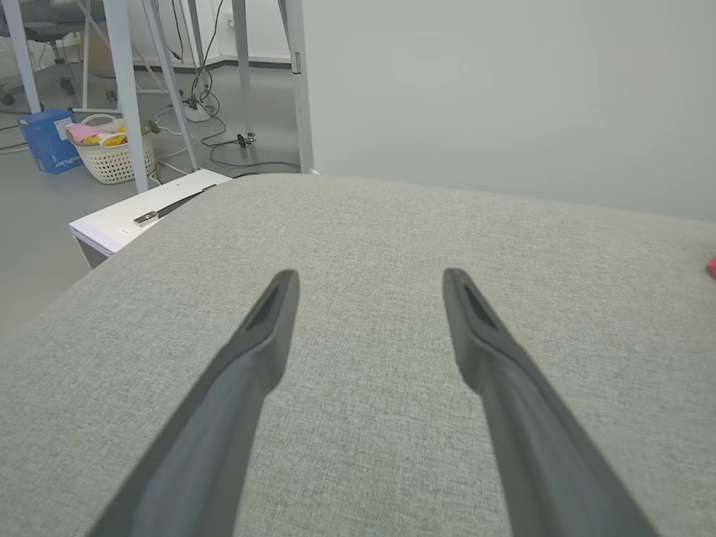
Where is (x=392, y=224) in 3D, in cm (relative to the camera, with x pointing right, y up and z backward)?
(3.2, 4.2, -33.8)

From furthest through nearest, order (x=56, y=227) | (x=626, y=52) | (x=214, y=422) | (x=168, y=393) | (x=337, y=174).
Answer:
(x=56, y=227) → (x=337, y=174) → (x=626, y=52) → (x=168, y=393) → (x=214, y=422)

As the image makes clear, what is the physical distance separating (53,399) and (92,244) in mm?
583

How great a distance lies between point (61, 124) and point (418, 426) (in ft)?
5.19

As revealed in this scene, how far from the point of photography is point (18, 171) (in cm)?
130.6

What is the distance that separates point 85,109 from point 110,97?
6.88 inches

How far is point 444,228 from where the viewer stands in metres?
0.33

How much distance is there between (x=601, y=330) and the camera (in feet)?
0.76

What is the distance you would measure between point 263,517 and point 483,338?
0.14 metres

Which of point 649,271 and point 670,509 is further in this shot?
point 649,271

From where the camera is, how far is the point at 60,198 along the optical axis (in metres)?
1.14

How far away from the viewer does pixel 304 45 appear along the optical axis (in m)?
0.59

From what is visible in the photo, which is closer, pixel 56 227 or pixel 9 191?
pixel 56 227

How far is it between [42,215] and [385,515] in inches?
52.61

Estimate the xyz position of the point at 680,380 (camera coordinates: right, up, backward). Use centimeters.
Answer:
(18.4, -6.4, -20.4)

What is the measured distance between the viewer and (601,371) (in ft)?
0.69

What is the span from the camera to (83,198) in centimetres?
113.6

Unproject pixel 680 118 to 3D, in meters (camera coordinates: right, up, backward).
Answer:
(0.448, 0.208, -0.483)

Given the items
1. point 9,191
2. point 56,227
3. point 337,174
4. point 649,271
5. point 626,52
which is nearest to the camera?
point 649,271

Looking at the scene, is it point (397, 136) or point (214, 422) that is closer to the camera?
point (214, 422)

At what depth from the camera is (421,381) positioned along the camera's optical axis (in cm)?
20.8

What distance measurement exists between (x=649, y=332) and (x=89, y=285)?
417 mm

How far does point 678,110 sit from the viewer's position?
478 millimetres
